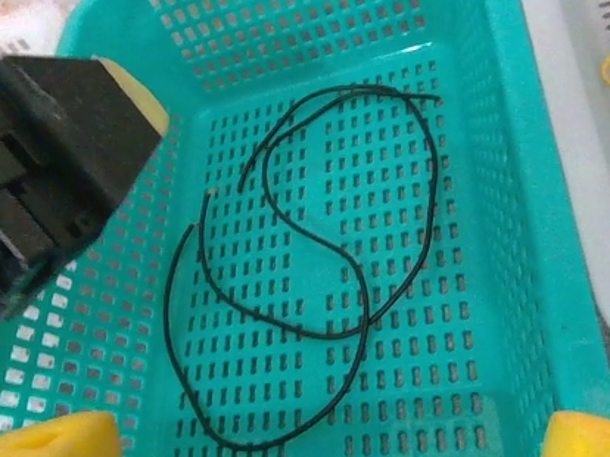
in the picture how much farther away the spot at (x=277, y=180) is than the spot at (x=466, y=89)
Around 6.1 cm deeper.
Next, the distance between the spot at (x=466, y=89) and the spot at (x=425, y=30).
Roughly 7.1 cm.
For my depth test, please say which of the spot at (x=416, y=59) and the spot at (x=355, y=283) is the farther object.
My answer is the spot at (x=416, y=59).
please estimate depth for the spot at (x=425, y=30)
I'd say 36.6 cm.
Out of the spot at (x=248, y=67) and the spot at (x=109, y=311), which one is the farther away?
The spot at (x=248, y=67) sits farther back.
